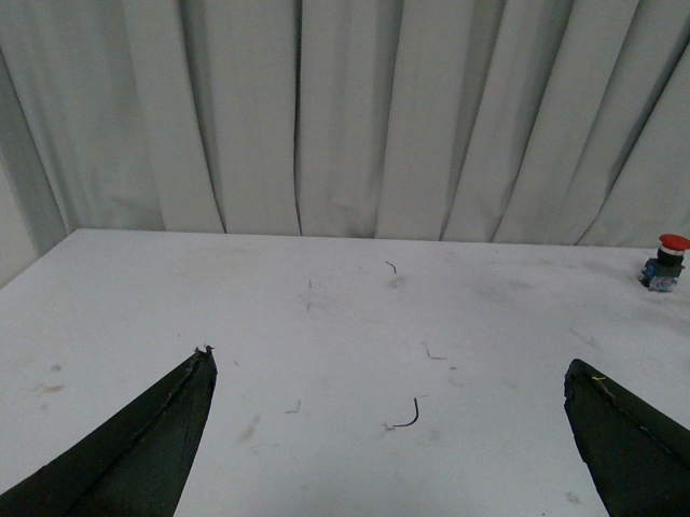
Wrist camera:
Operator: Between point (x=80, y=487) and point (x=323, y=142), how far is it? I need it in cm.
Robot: Approx. 57.8 centimeters
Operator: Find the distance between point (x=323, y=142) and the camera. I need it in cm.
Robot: Approx. 60.2 centimeters
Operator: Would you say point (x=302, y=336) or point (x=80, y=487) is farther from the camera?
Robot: Point (x=302, y=336)
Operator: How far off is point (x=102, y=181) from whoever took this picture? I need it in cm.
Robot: Approx. 65.6 centimeters
